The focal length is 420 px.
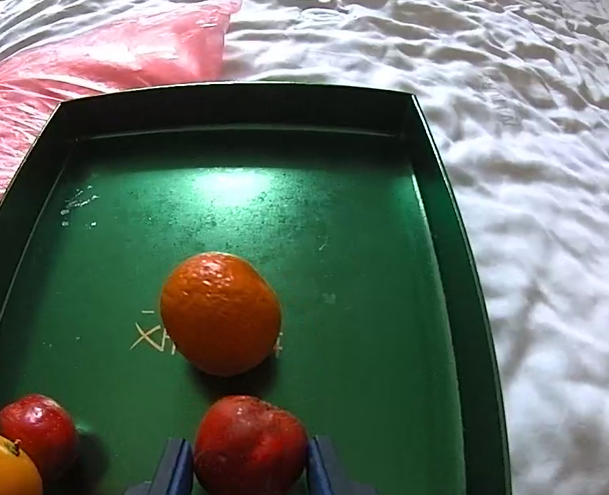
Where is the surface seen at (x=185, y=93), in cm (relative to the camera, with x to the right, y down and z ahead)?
(-6.7, -9.5, 23.5)

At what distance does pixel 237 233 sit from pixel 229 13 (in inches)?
7.59

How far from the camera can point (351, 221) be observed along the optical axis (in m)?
0.209

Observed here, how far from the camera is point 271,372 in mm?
157

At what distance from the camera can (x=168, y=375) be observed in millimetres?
152

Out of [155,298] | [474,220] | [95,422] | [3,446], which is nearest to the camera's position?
[3,446]

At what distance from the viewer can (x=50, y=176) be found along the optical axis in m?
0.215

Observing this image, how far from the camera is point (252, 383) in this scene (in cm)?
15.4

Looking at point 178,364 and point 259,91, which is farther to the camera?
point 259,91

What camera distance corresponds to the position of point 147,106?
0.778 ft

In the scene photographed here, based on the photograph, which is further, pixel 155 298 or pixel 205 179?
pixel 205 179

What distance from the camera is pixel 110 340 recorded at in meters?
0.160

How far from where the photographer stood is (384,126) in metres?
0.251

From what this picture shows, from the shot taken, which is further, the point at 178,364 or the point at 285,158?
the point at 285,158

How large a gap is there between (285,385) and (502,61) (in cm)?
34.9

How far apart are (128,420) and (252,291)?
0.229ft

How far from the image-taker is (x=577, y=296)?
18.2cm

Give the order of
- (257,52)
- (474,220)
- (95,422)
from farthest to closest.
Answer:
(257,52) → (474,220) → (95,422)

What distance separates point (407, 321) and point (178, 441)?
4.33 inches

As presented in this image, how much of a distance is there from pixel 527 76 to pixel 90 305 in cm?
39.3

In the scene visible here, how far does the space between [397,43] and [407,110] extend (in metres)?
0.125

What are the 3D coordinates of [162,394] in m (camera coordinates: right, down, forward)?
(-0.054, 0.056, 0.147)

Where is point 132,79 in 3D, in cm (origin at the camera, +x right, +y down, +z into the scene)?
(-11.6, -12.6, 26.7)
